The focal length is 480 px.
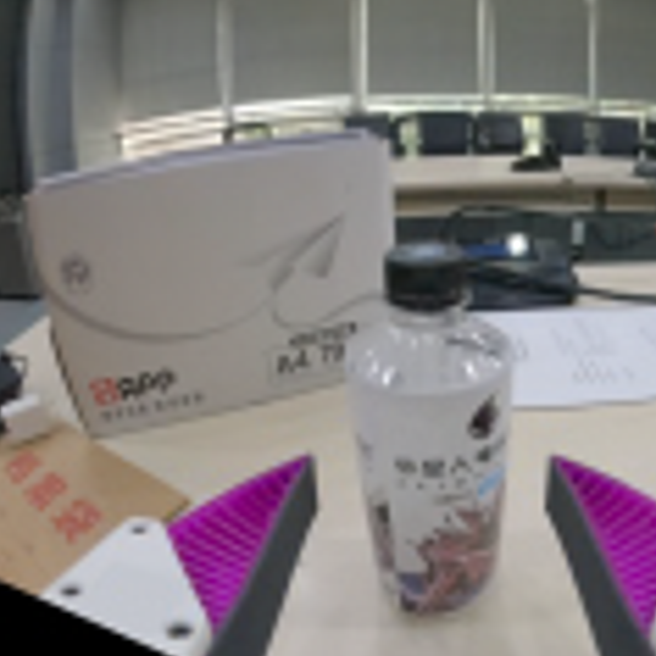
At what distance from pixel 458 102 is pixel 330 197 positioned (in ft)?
16.63

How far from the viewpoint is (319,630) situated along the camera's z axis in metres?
0.22

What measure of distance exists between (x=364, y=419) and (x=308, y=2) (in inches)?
205.14

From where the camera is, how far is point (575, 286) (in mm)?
563

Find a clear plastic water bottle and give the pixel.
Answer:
(430, 458)

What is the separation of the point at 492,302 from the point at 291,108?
15.388 ft

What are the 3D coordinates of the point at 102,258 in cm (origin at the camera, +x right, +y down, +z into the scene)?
(-17.7, -4.8, 34.4)

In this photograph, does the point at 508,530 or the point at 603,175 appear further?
the point at 603,175

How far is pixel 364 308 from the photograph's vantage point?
1.421 feet

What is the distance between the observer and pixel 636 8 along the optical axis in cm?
407.0

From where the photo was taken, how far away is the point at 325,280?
409 mm

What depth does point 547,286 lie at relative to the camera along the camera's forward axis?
0.56 metres

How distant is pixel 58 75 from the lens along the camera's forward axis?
11.034ft

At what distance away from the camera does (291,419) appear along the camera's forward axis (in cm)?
41.3

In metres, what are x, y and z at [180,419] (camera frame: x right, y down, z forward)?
(-0.135, 0.083, 0.419)

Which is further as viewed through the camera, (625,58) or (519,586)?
(625,58)

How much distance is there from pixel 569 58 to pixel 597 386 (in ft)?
18.61

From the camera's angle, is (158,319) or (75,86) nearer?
(158,319)
